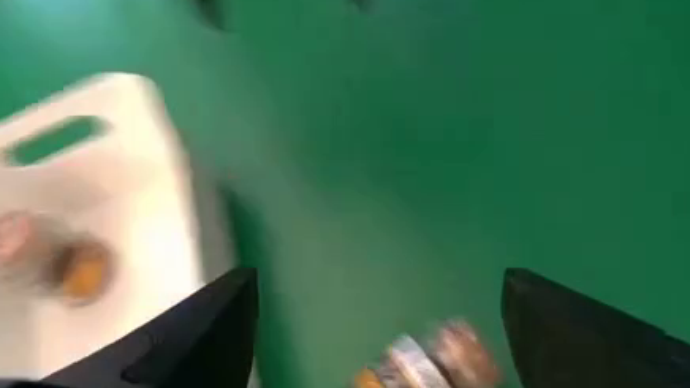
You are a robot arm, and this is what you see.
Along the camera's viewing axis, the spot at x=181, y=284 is 0.272 m out.
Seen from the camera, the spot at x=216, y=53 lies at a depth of 0.349 m.
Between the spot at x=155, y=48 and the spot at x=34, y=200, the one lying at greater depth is the spot at x=155, y=48.
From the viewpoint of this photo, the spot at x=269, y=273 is 0.265 m away.
